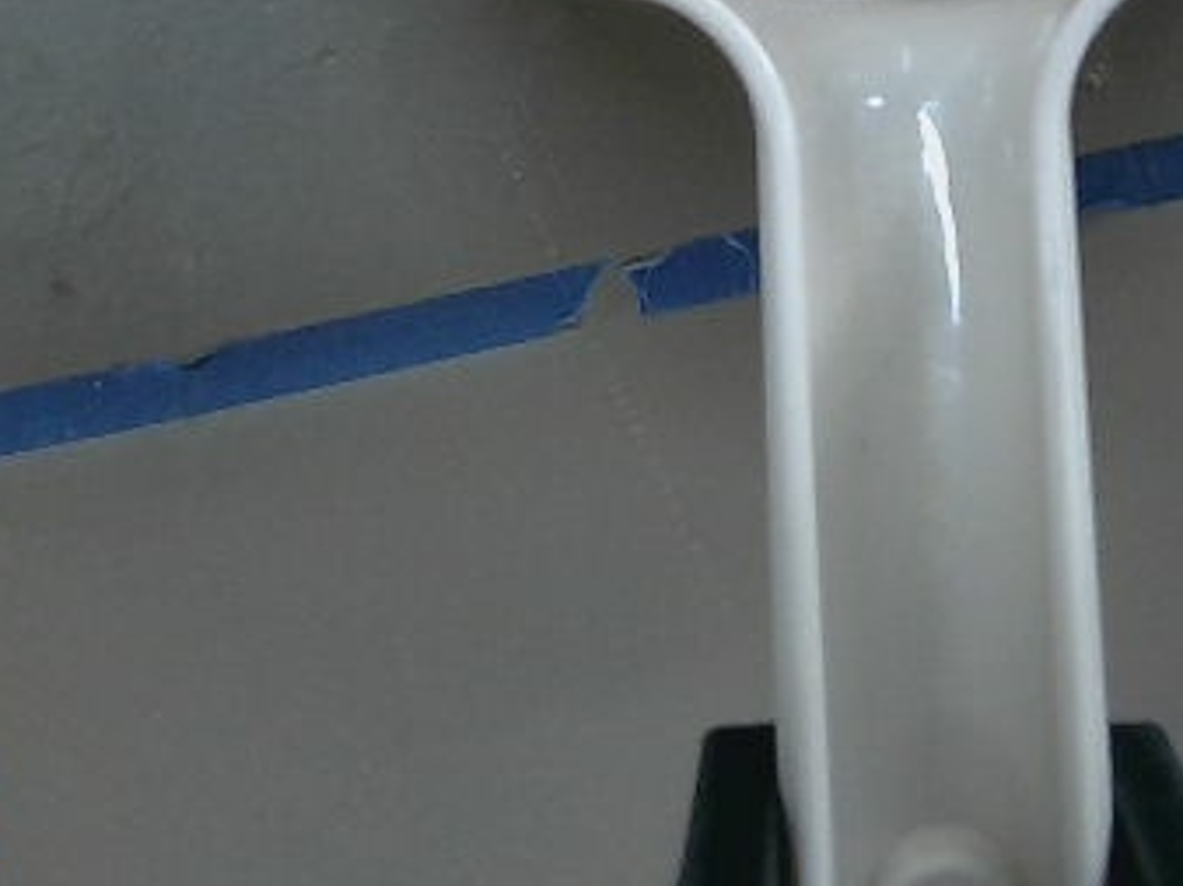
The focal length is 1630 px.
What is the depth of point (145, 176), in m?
0.254
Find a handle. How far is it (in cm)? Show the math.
Location: (925, 348)
Edge pixels: (775, 542), (1090, 530)
Size in pixels = √((1090 - 775)² + (542 - 530)²) = 315 px
Actual size ≈ 2.8 cm
Depth = focal length × actual size / size in pixels = 1630 × 2.8 / 315 = 14.5 cm
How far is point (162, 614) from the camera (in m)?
0.250
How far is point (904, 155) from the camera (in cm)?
14.9
